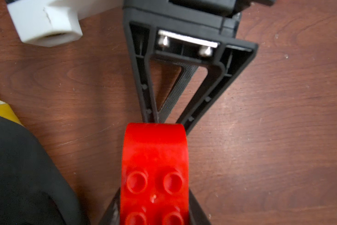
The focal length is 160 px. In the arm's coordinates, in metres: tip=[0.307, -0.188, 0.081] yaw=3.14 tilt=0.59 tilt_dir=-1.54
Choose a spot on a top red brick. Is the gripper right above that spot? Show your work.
Top red brick: at (154, 163)
Going straight down, the gripper lands at: (155, 190)
Gap right in the picture ≈ 0.000 m
Gap up in the picture ≈ 0.021 m
Picture right, in the arm's axes = (cos(yaw), sin(yaw)) = (cos(3.14), sin(3.14)) = (-1.000, 0.002)
Picture up, in the arm's axes = (-sin(yaw), cos(yaw)) = (-0.002, -1.000)
Move = gap right × picture right + gap up × picture up = 0.000 × (-1.000, 0.002) + 0.021 × (-0.002, -1.000) = (0.000, -0.021) m
Target = tip + move = (0.307, -0.188) + (0.000, -0.021) = (0.307, -0.209) m
Distance to move = √(0.000² + (-0.021)²) = 0.021 m
Lined up (within 0.02 m)? 0.021 ≥ 0.02, so no
